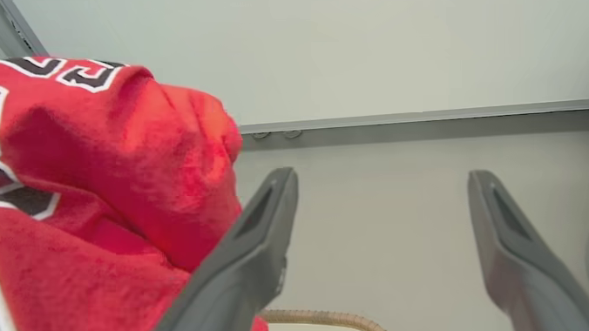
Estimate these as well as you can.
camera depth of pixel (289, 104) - 30.8in.
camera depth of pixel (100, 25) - 30.1in.
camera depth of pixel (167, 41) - 29.6in.
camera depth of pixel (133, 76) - 8.6in.
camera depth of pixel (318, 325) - 16.7in.
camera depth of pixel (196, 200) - 8.7in.
